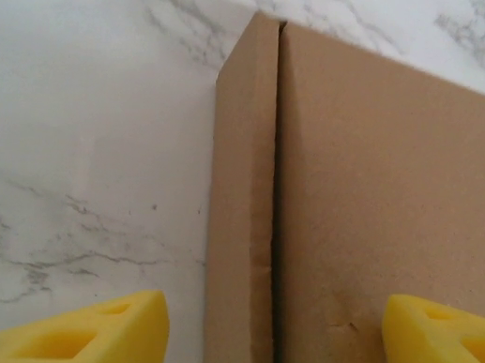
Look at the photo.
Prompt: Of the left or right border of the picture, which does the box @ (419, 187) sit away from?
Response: Left.

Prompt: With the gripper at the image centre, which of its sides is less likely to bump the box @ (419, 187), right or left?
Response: Left.

